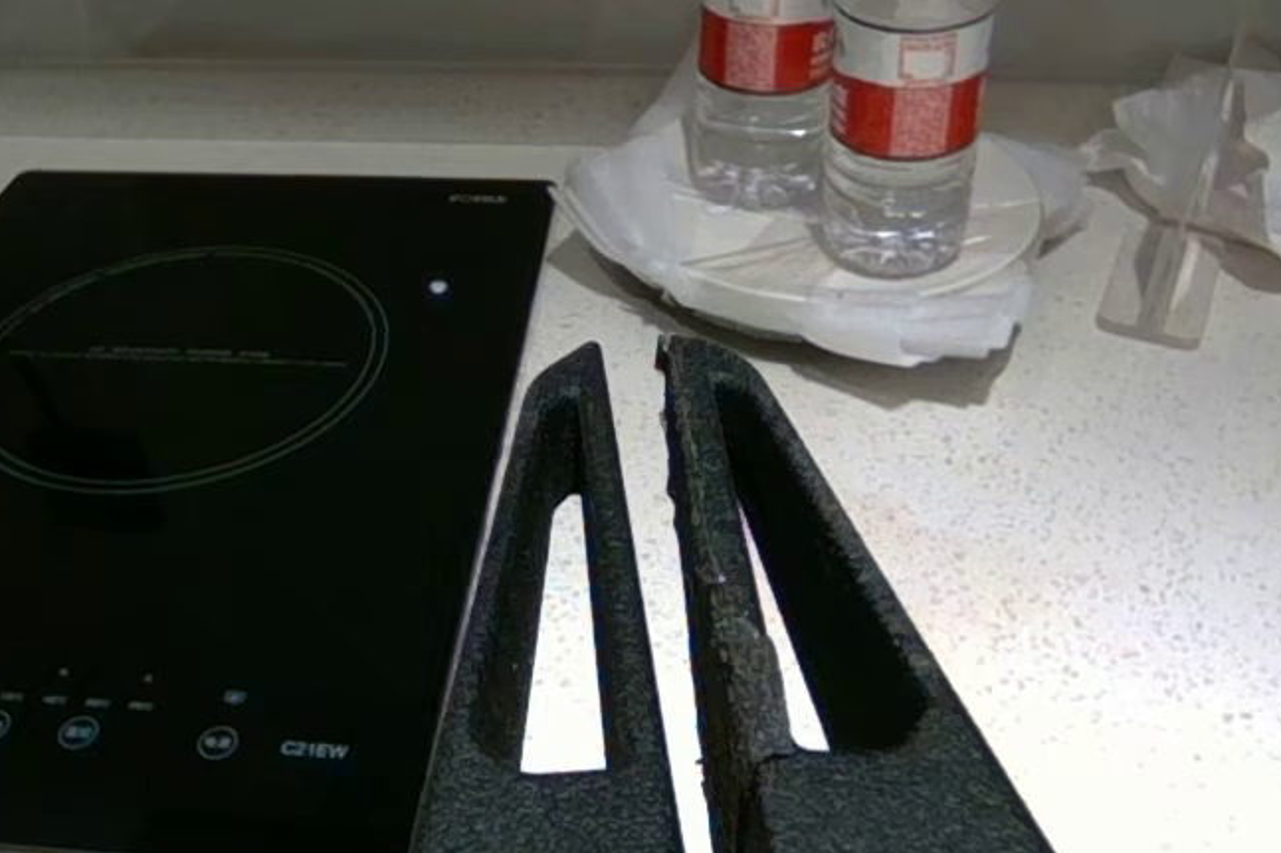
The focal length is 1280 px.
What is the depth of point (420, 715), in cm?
40.2
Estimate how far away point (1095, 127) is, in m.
0.674
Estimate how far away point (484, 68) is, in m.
0.710
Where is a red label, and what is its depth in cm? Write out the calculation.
Location: (895, 121)
Opposite edges: (832, 116), (976, 118)
Span in pixels = sqrt((976 - 832)^2 + (118 - 116)^2) = 144 px
True span ≈ 5.6 cm
Depth = focal length * true span / span in pixels = 1280 * 5.6 / 144 = 49.8 cm
